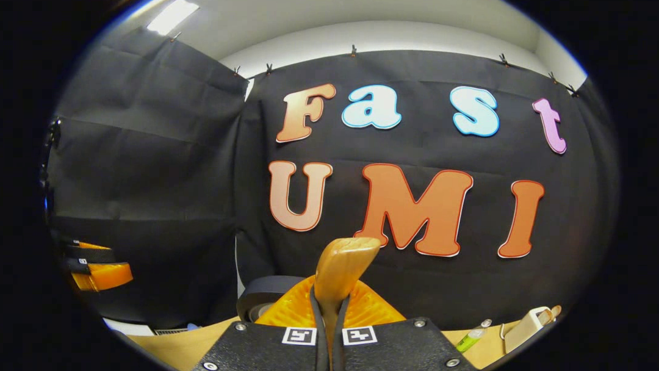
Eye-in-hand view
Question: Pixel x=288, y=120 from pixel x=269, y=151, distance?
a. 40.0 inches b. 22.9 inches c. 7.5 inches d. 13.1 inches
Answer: c

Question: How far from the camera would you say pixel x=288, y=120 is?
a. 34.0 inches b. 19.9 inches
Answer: a

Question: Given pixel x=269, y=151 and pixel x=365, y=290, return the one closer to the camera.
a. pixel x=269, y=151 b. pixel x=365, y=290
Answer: b

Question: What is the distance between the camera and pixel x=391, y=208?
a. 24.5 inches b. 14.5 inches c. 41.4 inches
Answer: a

